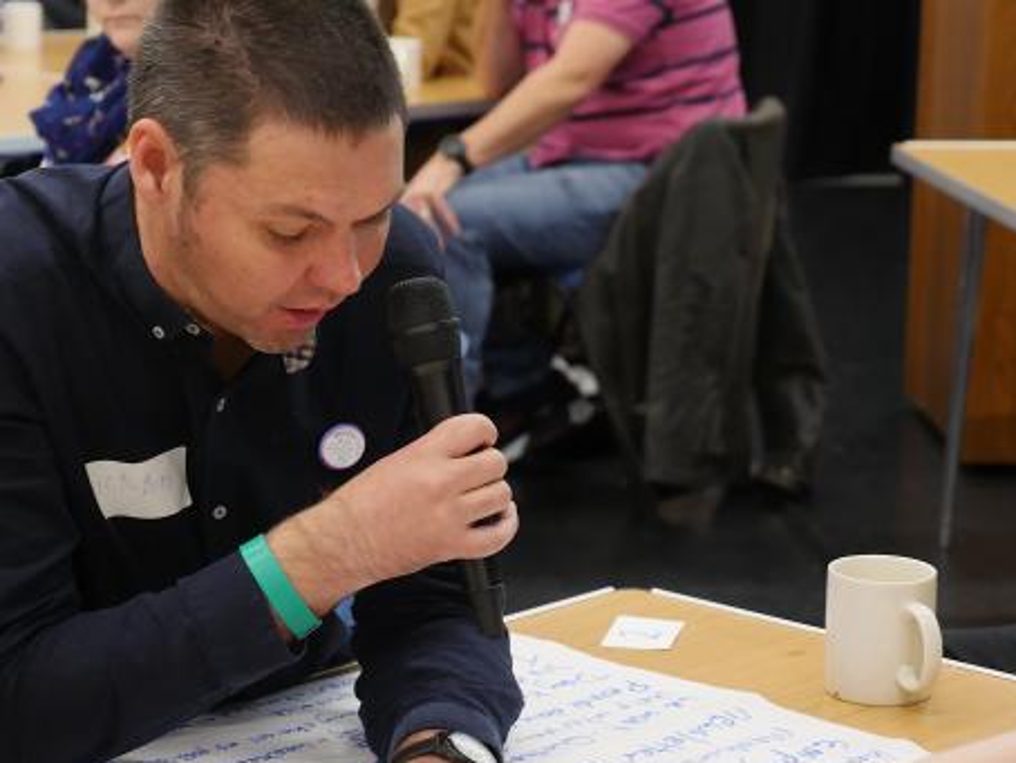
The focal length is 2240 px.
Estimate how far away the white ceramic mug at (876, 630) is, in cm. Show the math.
Opposite edges: (883, 554), (883, 706)
Physical size ≈ 11.7 cm
Size in the image = 706 − 554 = 152 px
Distance from the camera = focal length × physical size ÷ size in the image = 2240 × 11.7 ÷ 152 = 172.4 cm
